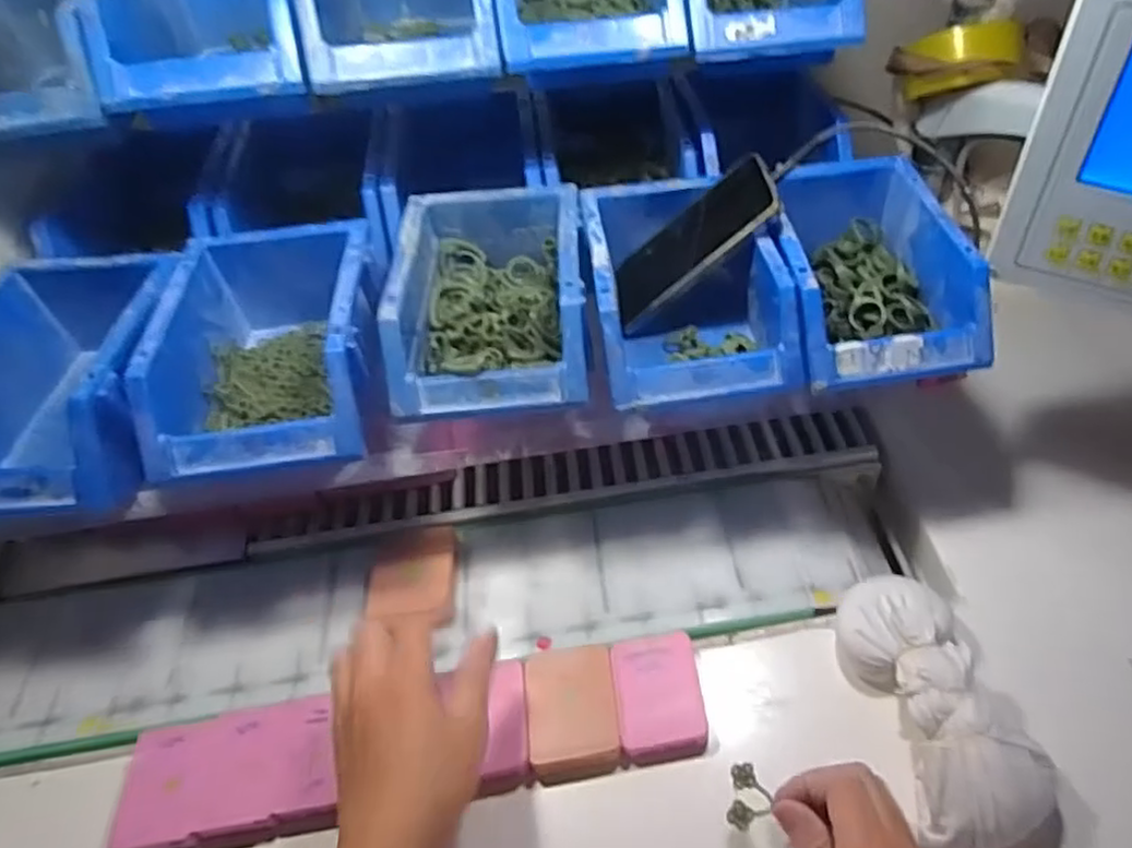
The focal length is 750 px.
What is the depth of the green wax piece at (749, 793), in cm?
39.7
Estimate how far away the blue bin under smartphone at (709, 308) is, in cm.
51.5
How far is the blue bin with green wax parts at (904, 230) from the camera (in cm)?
51.7
